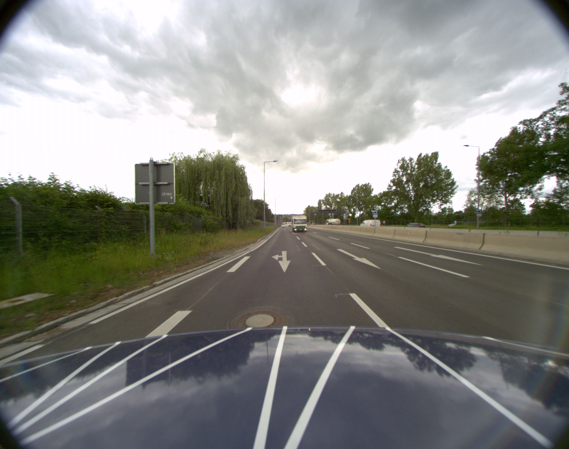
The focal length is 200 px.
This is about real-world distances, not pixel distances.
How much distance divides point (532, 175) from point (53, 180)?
100ft

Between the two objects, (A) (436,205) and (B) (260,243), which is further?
(A) (436,205)

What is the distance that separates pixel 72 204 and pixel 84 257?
2201 millimetres

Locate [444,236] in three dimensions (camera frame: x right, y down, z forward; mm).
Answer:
(8588, 524, 10776)

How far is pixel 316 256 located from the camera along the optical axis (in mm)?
9669

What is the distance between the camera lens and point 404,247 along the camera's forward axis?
1152 cm

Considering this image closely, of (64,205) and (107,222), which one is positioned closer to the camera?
(64,205)

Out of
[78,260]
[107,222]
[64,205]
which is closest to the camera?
[78,260]

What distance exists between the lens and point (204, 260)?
967 cm

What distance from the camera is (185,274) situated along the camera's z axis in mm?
7016

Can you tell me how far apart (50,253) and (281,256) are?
8263mm

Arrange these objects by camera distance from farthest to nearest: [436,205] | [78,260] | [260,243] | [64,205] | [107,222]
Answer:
1. [436,205]
2. [260,243]
3. [107,222]
4. [64,205]
5. [78,260]

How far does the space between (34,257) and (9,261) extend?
0.52 metres

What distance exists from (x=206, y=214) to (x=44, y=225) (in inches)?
583

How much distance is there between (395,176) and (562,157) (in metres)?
40.9

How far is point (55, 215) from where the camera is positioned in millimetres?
6699

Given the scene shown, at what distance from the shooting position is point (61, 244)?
7.02m

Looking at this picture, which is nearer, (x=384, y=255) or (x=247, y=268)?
(x=247, y=268)

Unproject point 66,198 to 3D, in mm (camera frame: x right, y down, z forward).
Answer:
(-8333, -1064, 7607)

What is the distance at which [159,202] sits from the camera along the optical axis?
8592 mm

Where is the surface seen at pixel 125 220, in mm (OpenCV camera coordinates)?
(-8196, -315, 10213)

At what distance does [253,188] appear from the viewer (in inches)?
1230

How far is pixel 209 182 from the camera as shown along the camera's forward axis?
2367 cm
